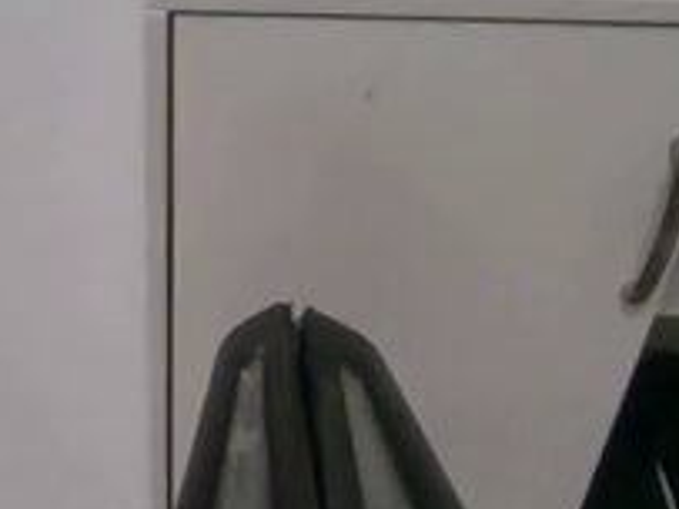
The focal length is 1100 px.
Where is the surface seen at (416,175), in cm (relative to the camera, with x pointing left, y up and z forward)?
(-3.4, 3.6, 53.6)

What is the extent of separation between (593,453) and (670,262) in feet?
0.481

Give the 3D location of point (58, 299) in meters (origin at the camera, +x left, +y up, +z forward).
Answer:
(0.241, -0.038, 0.919)

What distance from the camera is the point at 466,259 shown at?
57.2 centimetres

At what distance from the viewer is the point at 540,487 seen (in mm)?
690

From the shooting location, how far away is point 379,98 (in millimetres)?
508

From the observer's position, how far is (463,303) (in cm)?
58.9

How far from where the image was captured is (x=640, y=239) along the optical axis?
1.905 ft

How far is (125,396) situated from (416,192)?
52.8 centimetres

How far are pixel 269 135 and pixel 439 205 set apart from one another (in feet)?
0.310

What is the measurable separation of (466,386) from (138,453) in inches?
19.99

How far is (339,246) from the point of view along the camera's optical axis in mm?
553

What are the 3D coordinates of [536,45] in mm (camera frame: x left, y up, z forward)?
(-83, 89, 505)

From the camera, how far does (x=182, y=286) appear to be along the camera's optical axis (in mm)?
552

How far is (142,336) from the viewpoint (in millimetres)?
928

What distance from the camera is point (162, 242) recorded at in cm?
51.7

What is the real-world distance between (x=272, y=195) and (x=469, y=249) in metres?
0.108
